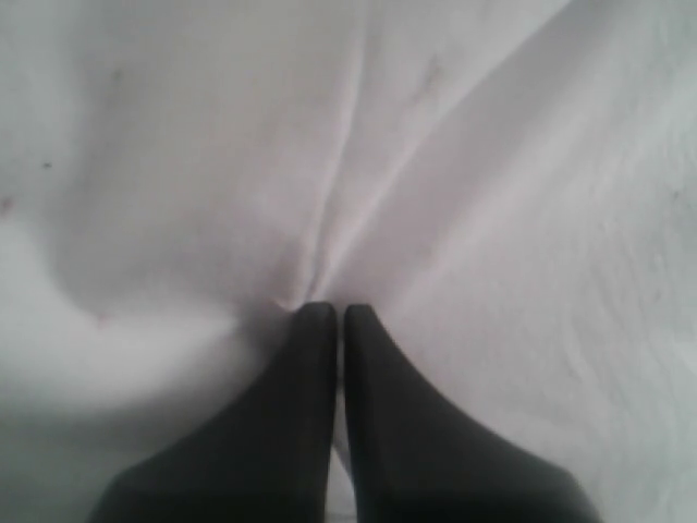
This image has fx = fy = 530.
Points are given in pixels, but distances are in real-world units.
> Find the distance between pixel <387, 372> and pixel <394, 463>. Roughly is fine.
3 cm
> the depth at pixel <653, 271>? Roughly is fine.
17 cm
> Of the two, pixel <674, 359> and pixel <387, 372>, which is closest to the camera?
pixel <387, 372>
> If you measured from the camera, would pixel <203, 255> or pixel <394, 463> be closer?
pixel <394, 463>
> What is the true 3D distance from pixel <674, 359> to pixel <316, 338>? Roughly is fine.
13 cm
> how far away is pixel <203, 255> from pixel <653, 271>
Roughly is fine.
14 cm
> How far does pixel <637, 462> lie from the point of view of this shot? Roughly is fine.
17 cm
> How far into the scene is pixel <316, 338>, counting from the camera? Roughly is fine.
11 cm
